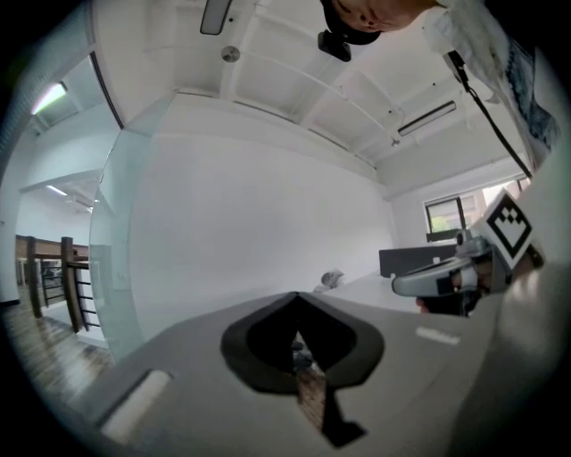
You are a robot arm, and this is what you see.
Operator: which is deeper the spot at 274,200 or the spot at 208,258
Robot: spot at 274,200
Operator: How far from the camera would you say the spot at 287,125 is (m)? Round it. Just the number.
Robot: 2.0
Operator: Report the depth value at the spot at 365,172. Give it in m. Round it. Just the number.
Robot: 3.0
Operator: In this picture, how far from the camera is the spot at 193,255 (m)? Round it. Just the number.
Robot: 1.0
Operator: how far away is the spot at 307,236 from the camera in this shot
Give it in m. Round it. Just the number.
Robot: 1.6
